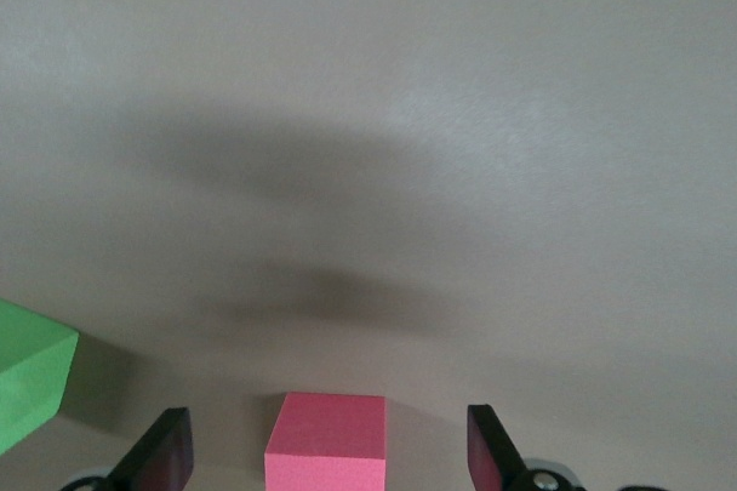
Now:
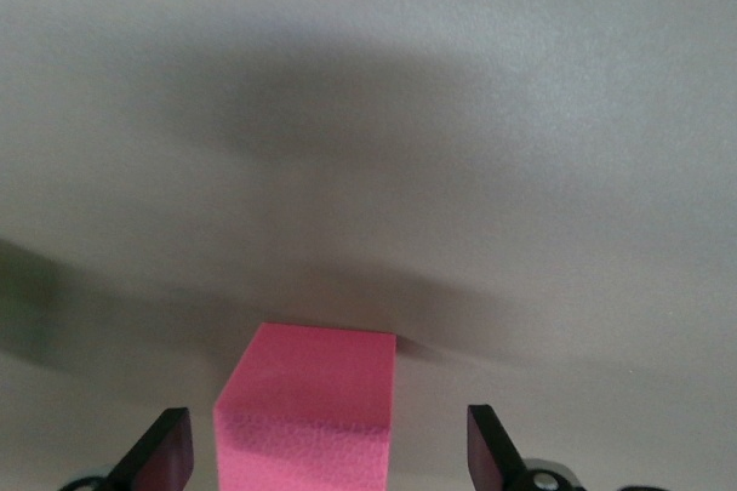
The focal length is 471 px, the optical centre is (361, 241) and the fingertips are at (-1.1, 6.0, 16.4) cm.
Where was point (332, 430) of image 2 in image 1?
[346, 465]
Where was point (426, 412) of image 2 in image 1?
[411, 456]
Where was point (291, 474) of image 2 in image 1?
out of view
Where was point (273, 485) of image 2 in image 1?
out of view
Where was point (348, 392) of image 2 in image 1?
[355, 439]
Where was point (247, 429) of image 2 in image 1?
[287, 468]
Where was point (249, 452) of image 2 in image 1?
[288, 486]
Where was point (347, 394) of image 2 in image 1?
[354, 440]
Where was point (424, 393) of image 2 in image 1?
[410, 441]
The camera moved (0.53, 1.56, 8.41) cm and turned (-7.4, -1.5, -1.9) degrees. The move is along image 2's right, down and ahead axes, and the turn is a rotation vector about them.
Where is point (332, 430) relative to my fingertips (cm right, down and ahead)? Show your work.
In image 1: (346, 465)
Lens distortion: small
Corrected for the turn = (346, 465) rotated by (7.4, 1.5, 1.9) degrees = (353, 394)
Parallax in y = 394 - 430 = -36 px
Pixels from centre = 394 - 241 = 153 px
Depth = (focal length × move down - pixels from centre × move ahead) / parallax = (471 × 1.56 - 153 × 8.41) / (-36) = (734.76 - 1286.73) / (-36) = -551.97 / (-36) = 15.3 cm
Right of the camera = (x - centre x) × depth / focal length = (332 - 361) × 15.3 / 471 = -0.9 cm
Down from the camera = (y - centre y) × depth / focal length = (430 - 241) × 15.3 / 471 = 6.1 cm
Offset = (right, down, depth) - fingertips = (-0.9, 6.1, 15.3) - (-1.1, 6.0, 16.4) = (0.2, 0.1, -1.1) cm
Between the fingers? yes
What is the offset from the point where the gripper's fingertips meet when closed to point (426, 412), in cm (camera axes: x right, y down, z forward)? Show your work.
In image 1: (411, 456)
Lens distortion: small
Corrected for the turn = (411, 456) rotated by (7.4, 1.5, 1.9) degrees = (415, 388)
Parallax in y = 388 - 412 = -24 px
Pixels from centre = 388 - 241 = 147 px
Depth = (focal length × move down - pixels from centre × move ahead) / parallax = (471 × 1.56 - 147 × 8.41) / (-24) = (734.76 - 1236.27) / (-24) = -501.51 / (-24) = 20.9 cm
Right of the camera = (x - centre x) × depth / focal length = (426 - 361) × 20.9 / 471 = 2.9 cm
Down from the camera = (y - centre y) × depth / focal length = (412 - 241) × 20.9 / 471 = 7.6 cm
Offset = (right, down, depth) - fingertips = (2.9, 7.6, 20.9) - (-1.1, 6.0, 16.4) = (4.0, 1.6, 4.5) cm
Between the fingers? no
